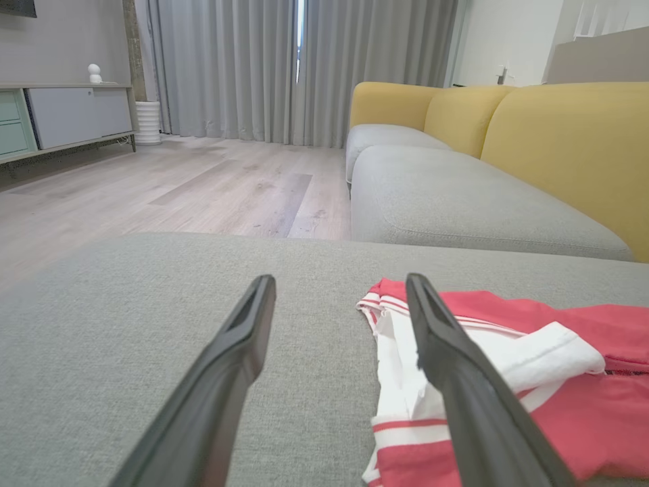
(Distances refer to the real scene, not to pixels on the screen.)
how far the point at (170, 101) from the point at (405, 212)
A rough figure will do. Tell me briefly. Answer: About 3.6 metres, straight-line.
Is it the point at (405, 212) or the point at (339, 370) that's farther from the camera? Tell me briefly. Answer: Farther: the point at (405, 212)
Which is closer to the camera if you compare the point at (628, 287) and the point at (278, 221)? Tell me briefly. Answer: Should be the point at (628, 287).
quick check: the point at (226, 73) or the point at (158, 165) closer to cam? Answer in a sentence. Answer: The point at (158, 165) is closest.
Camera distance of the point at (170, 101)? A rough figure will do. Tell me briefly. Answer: Maybe 3.5 metres.
